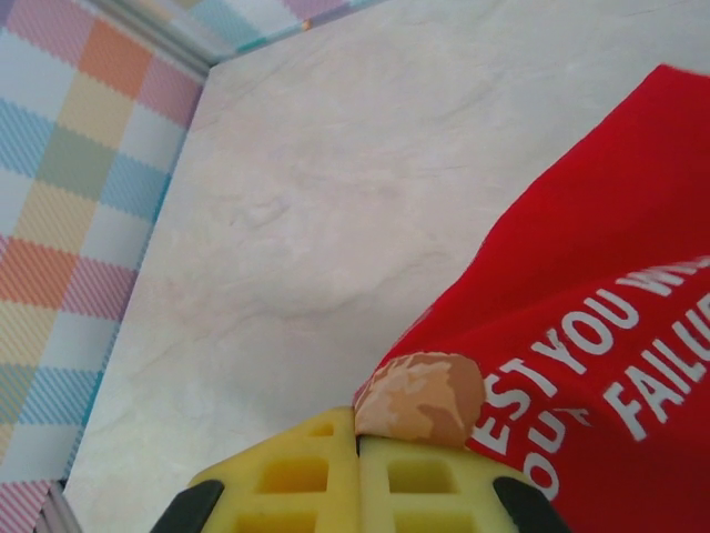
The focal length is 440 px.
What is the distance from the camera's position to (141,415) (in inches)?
21.70

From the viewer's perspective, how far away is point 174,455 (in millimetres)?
479

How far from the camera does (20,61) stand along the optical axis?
0.592m

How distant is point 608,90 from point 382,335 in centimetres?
22.9

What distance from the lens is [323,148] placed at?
460 millimetres

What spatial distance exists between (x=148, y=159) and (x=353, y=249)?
1.651 feet

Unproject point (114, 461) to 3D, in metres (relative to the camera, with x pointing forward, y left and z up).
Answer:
(0.563, 0.307, -0.252)

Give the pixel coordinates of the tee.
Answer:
(599, 255)

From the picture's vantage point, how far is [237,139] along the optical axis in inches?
23.20

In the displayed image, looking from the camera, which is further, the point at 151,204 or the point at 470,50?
the point at 151,204

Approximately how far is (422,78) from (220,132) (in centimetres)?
34.8

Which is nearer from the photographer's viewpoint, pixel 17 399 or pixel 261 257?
pixel 261 257

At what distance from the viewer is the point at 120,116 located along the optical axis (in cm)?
68.6

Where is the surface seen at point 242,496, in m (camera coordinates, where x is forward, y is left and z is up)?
(0.060, 0.015, -0.032)

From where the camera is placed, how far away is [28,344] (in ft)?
2.073

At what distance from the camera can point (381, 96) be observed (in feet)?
1.386

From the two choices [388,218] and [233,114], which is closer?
[388,218]

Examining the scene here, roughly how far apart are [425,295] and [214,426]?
10.67 inches
